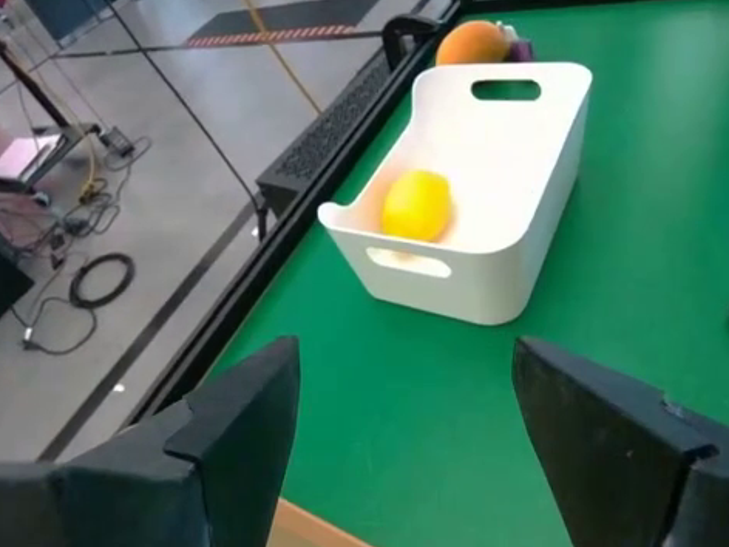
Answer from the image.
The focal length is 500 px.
the spot at (x=186, y=243) camera range = 200 cm
deeper of the spot at (x=318, y=139) and the spot at (x=311, y=523) = the spot at (x=318, y=139)
viewer distance to the spot at (x=23, y=294) = 211 cm
